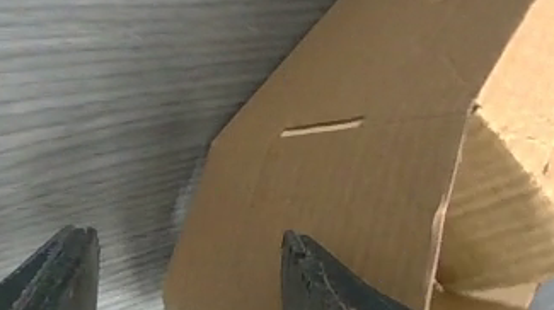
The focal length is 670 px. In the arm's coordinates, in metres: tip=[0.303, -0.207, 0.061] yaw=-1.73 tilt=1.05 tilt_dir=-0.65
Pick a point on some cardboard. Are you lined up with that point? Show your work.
Cardboard: at (445, 133)
Going straight down, the gripper lands at: (79, 229)
Offset right in the image ≈ 0.037 m
Offset up in the image ≈ 0.024 m
Image right, in the arm's axes = (cos(yaw), sin(yaw)) = (cos(-1.73), sin(-1.73)) = (-0.159, -0.987)
Image up, in the arm's axes = (-sin(yaw), cos(yaw)) = (0.987, -0.159)
Move = offset right · image right + offset up · image up = 0.037 · (-0.159, -0.987) + 0.024 · (0.987, -0.159) = (0.018, -0.040) m
Goal = tip + move = (0.303, -0.207) + (0.018, -0.040) = (0.321, -0.247) m
Distance to move = √(0.018² + (-0.040)²) = 0.044 m
Lined up (within 0.02 m)? 0.044 ≥ 0.02, so no
